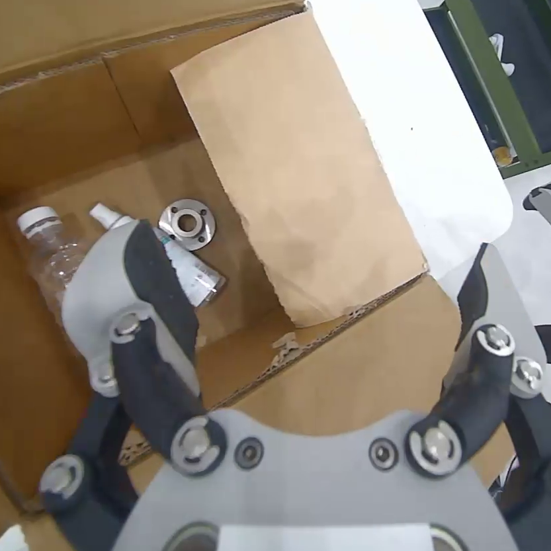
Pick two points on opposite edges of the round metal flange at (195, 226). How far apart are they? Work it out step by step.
Physical size ≈ 5.9 cm
Edge pixels: (168, 205), (212, 239)
Size in the image = √((212 - 168)² + (239 - 205)²) = 56 px
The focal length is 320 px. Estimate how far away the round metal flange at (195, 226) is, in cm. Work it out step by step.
Distance from the camera = focal length × physical size / size in the image = 320 × 5.9 / 56 = 33.7 cm
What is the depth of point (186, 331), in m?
0.103
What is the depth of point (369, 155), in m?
0.249
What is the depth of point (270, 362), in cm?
21.9
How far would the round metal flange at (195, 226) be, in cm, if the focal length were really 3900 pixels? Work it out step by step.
Distance from the camera = focal length × physical size / size in the image = 3900 × 5.9 / 56 = 410.9 cm
